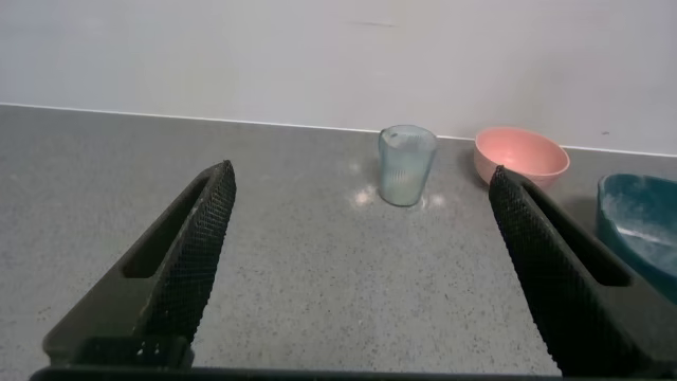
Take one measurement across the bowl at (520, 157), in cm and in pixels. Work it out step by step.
Real span ≈ 14.6 cm
Edges: (474, 153), (570, 161)
Span in the image = √((570 - 474)² + (161 - 153)²) = 96 px
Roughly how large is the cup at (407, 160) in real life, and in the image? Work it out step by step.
Real span ≈ 12.9 cm
Edges: (407, 125), (407, 205)
Span in the image = 205 - 125 = 80 px
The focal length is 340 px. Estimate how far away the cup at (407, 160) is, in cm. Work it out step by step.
Depth = focal length · real span / span in the image = 340 · 12.9 / 80 = 54.8 cm
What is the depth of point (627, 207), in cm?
51.1
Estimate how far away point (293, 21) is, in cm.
63.7
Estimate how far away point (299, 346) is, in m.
0.370
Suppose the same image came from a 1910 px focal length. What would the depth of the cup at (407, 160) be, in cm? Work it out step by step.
Depth = focal length · real span / span in the image = 1910 · 12.9 / 80 = 308.0 cm
